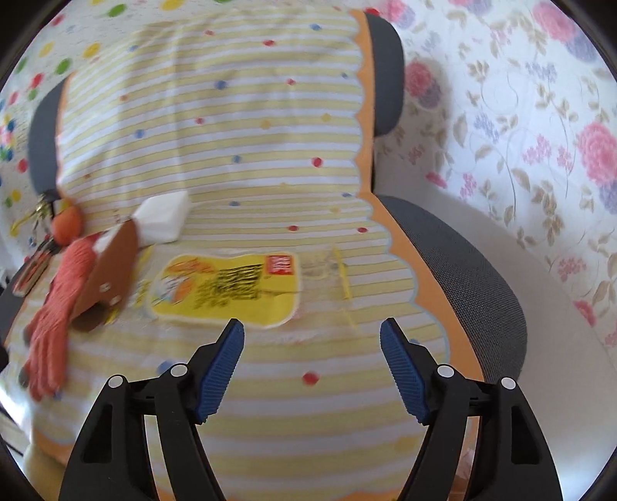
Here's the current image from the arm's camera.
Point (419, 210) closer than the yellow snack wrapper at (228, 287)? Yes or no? No
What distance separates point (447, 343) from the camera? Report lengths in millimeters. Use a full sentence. Point (447, 343) sits 151 millimeters from the camera.
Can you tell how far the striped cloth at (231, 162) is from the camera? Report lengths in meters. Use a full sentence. In camera coordinates, the striped cloth at (231, 162) has a depth of 0.32 meters.
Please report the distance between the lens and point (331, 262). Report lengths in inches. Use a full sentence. Looking through the camera, point (331, 262) is about 9 inches away.
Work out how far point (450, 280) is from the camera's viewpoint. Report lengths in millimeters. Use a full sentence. The estimated depth of point (450, 280) from the camera is 199 millimeters.
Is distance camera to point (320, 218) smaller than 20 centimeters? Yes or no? No
